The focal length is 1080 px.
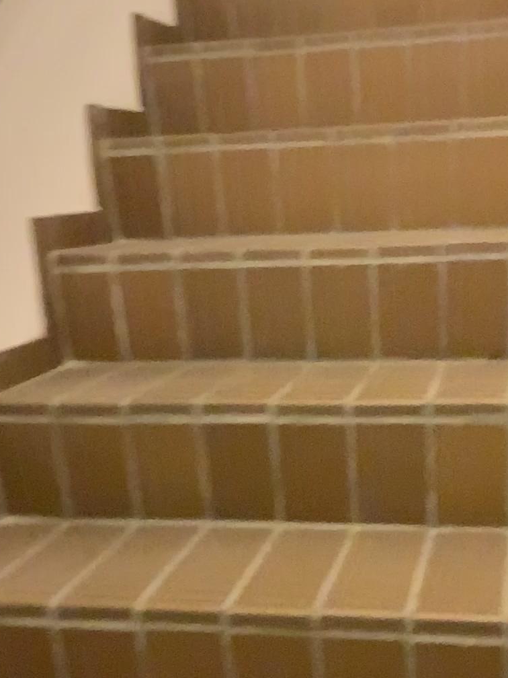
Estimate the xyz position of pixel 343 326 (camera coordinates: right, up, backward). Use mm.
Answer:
(139, 19, -1696)

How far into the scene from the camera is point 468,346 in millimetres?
1653

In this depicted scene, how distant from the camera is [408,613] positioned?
1171mm

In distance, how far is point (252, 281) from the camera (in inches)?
67.7

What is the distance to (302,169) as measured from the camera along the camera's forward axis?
1.99 m

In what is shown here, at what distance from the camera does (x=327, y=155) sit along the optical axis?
2.01m

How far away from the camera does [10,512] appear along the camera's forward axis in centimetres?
157

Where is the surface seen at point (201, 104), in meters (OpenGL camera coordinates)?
(-0.10, 0.47, -2.24)

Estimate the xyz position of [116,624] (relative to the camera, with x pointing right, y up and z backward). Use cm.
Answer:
(-16, -33, -124)

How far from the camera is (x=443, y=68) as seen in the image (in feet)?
7.16

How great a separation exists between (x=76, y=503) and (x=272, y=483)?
29cm

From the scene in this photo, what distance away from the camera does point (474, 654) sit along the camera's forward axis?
1143mm

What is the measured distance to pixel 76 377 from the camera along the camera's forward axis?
167 centimetres

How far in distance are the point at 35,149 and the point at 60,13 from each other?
0.28 m
